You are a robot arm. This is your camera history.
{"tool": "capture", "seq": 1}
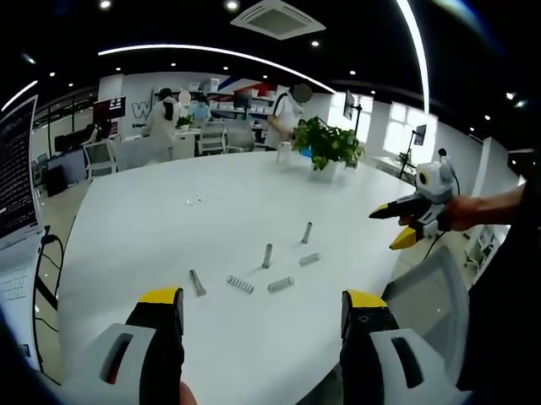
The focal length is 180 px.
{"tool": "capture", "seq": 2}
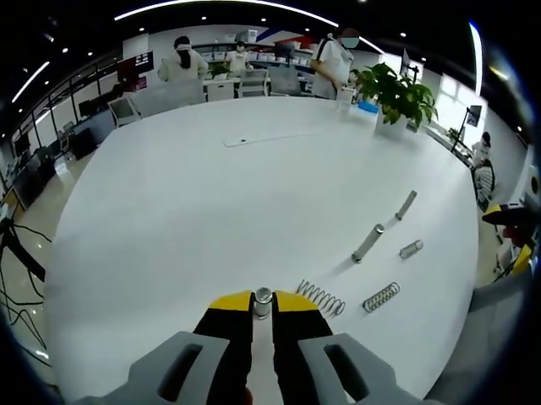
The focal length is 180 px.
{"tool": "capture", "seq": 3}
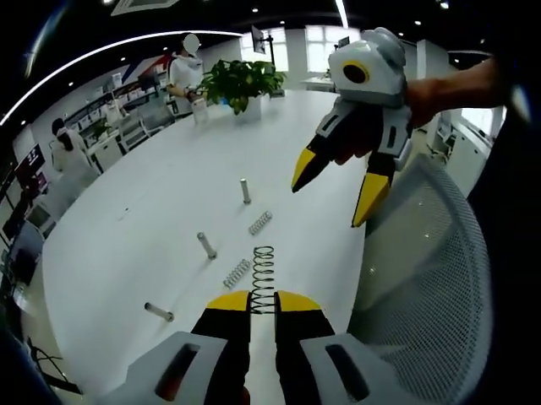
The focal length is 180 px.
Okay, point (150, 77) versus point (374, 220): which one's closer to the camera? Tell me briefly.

Should be point (374, 220).

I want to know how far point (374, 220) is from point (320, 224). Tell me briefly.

~0.118 m

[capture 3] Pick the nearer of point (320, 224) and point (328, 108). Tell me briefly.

It looks like point (320, 224) is nearer.

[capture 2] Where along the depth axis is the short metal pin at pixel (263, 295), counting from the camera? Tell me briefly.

Its depth is about 0.105 m.

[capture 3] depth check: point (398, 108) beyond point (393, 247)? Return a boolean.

false

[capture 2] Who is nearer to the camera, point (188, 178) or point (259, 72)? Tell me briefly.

Point (188, 178) is nearer the lens.

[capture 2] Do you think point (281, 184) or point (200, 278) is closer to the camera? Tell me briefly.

That would be point (200, 278).

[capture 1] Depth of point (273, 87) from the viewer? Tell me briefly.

Approximately 5.644 m.

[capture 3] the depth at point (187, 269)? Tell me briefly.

Roughly 0.269 m.

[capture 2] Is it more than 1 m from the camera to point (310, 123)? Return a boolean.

false

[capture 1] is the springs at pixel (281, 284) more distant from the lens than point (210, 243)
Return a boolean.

false

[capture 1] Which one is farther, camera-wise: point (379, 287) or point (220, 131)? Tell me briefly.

point (220, 131)

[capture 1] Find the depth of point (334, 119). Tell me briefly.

5.204 m, roughly.

